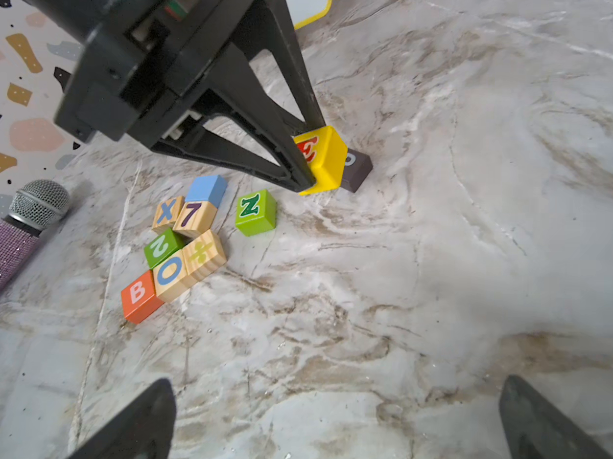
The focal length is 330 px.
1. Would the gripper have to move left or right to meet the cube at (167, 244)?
Left.
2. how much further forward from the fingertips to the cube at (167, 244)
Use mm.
Roughly 185 mm.
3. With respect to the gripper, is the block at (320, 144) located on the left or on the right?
Left.
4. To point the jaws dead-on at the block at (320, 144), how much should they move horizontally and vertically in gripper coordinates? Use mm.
Left 11 mm; up 36 mm.
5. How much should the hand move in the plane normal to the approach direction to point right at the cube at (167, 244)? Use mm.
Left 155 mm; down 71 mm.
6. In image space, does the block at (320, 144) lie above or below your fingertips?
Above.
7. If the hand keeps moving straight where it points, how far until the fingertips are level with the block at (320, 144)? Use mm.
Roughly 114 mm.
